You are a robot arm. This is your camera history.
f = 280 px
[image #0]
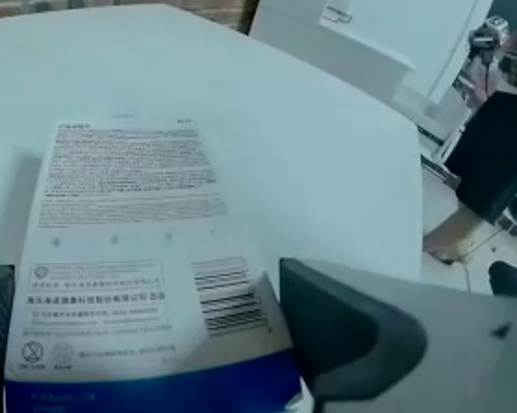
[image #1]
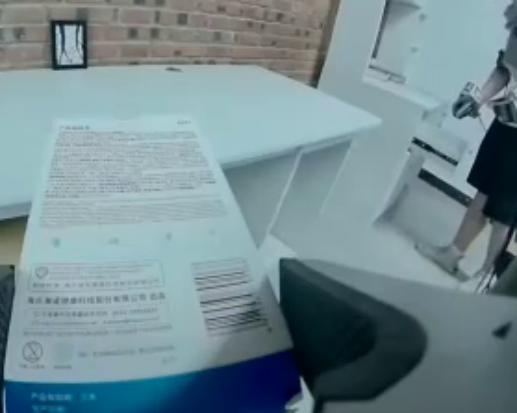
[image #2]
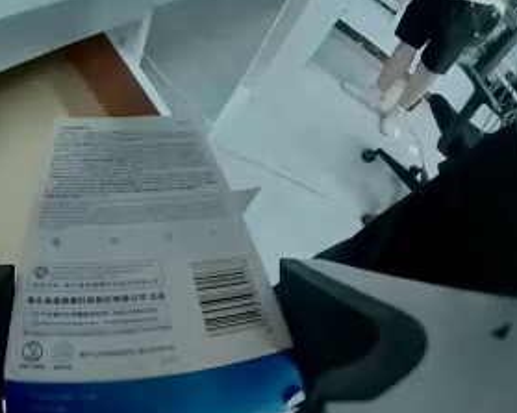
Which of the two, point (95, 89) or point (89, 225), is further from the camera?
point (95, 89)
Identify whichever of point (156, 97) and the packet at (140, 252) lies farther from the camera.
point (156, 97)
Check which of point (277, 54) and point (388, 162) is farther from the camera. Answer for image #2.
point (388, 162)
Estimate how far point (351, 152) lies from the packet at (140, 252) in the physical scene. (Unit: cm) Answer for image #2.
151.5
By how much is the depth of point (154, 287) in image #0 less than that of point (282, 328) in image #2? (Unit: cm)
2.1
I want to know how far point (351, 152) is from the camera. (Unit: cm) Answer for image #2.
149.3
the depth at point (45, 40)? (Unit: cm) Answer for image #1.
53.7
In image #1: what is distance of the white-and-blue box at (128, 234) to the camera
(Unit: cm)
9.5
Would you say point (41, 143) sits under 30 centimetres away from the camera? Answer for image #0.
yes
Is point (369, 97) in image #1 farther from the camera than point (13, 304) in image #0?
yes
